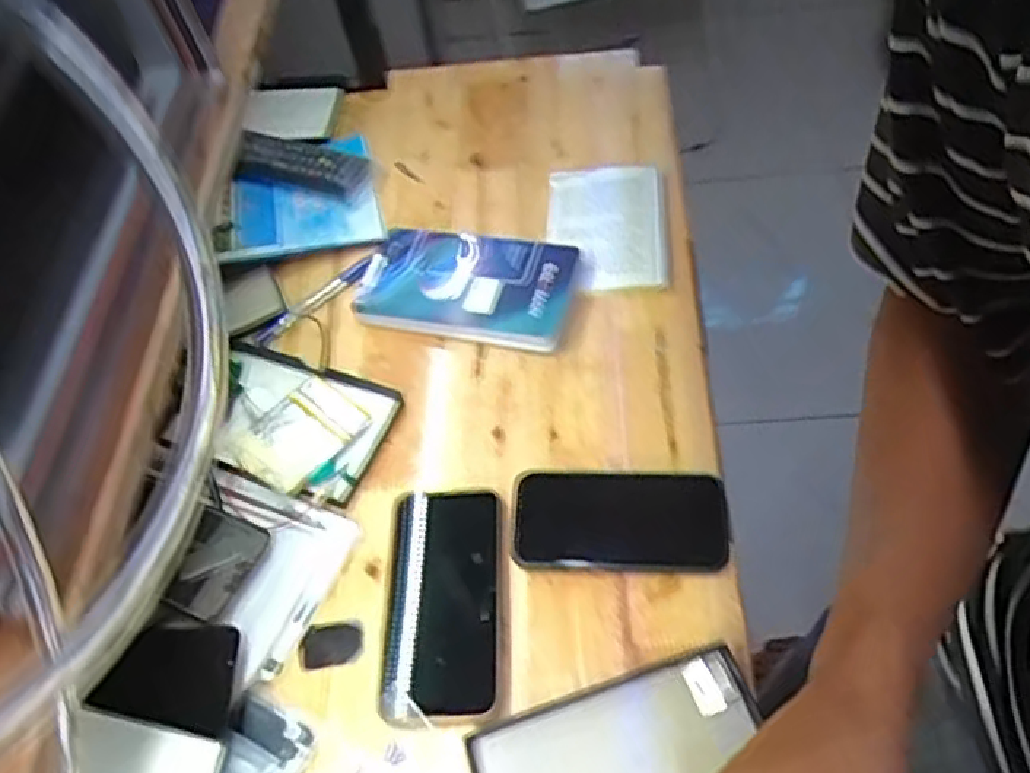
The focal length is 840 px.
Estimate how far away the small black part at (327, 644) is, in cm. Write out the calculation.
Opposite edges: (299, 646), (362, 646)
True span ≈ 4.3 cm
Apparent span = 362 − 299 = 63 px
Depth = focal length × true span ÷ apparent span = 840 × 4.3 ÷ 63 = 57.3 cm
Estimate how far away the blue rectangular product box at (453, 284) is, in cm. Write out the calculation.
Opposite edges: (364, 272), (571, 307)
True span ≈ 17.9 cm
Apparent span = √((571 − 364)² + (307 − 272)²) = 210 px
Depth = focal length × true span ÷ apparent span = 840 × 17.9 ÷ 210 = 71.6 cm
